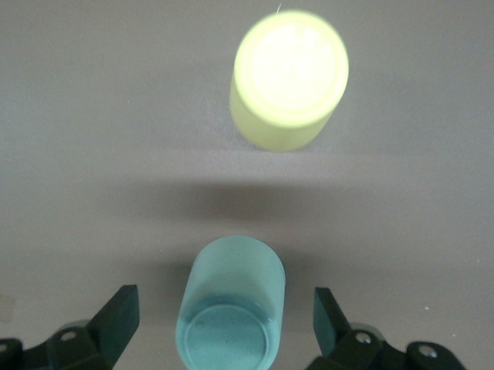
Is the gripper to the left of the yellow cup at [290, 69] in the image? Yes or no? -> Yes
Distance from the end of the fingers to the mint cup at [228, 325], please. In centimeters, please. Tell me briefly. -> From the fingertips, the distance to the mint cup at [228, 325] comes to 2.0 cm.
